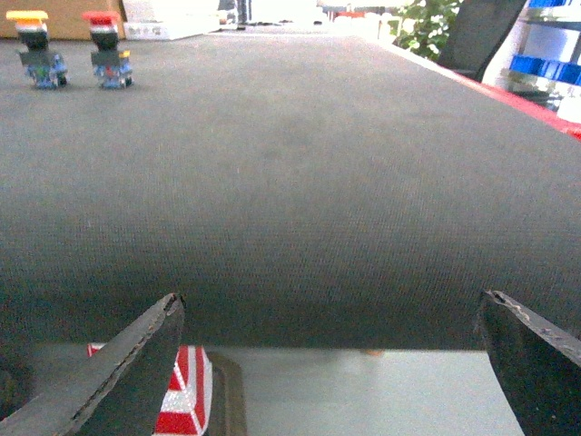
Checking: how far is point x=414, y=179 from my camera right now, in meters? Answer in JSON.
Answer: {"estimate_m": 0.213}
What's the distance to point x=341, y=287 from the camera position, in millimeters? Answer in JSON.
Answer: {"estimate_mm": 166}
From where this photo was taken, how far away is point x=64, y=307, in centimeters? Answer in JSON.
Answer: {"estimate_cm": 16.8}
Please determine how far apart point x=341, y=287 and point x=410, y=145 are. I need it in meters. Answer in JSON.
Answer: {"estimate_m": 0.140}
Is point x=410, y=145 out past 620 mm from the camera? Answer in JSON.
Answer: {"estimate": false}
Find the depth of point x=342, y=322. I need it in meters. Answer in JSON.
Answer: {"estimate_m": 0.168}
